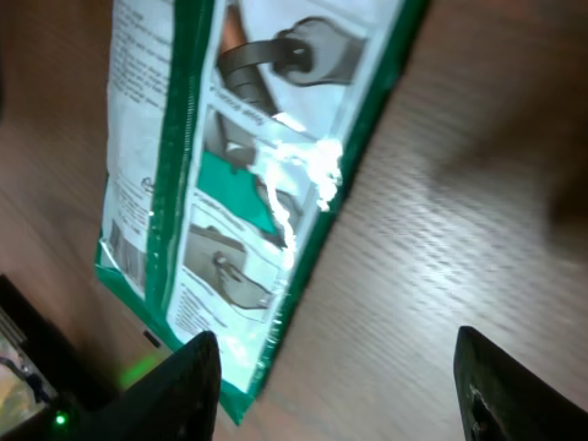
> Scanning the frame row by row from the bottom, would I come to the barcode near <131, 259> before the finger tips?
No
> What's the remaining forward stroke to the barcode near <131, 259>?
121 mm
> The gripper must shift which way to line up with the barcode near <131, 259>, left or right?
Left
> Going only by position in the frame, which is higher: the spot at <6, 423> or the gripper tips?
The gripper tips
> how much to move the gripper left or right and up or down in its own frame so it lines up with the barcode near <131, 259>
Left 113 mm; down 42 mm
